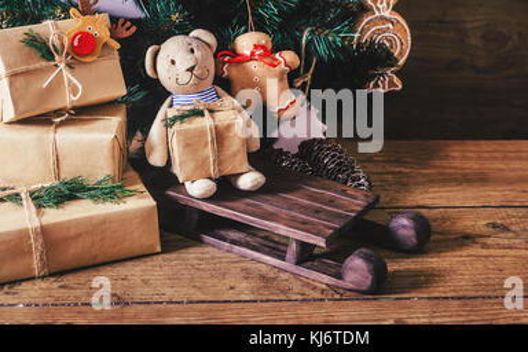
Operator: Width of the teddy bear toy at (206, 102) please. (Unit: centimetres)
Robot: 11.3 cm
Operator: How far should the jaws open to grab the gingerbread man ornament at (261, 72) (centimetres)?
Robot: 8.7 cm
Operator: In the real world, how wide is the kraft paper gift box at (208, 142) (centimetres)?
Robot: 8.8 cm
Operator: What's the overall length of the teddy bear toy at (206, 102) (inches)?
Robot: 7.2 in
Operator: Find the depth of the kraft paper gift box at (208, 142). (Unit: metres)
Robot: 1.035 m
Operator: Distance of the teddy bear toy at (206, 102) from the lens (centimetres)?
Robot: 106.0 cm
